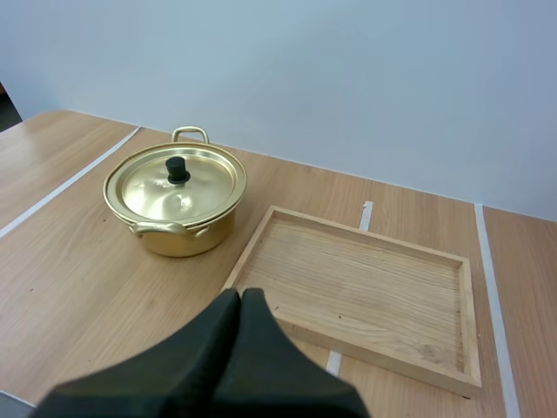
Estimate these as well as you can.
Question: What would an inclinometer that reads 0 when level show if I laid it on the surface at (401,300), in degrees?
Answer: Approx. 0°.

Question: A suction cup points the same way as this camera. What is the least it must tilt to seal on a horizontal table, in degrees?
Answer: Approx. 45°.

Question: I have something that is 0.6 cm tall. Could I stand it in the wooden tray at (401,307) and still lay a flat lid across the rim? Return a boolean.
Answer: True

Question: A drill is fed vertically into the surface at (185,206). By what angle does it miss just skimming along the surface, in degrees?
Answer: Approx. 87°.

